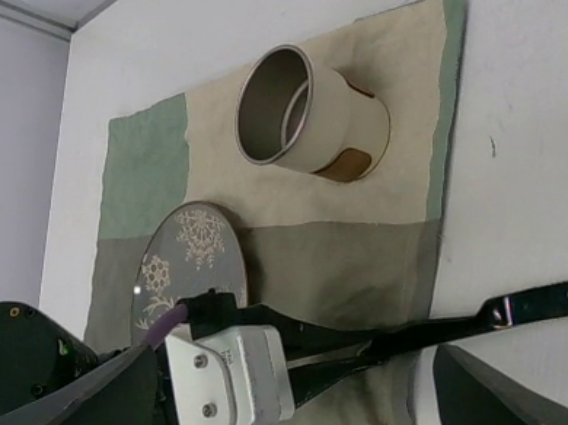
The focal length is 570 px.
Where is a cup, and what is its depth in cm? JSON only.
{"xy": [305, 121], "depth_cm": 34.2}
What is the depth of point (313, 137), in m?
0.353
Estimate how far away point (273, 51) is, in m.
0.368
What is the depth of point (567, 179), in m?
0.304
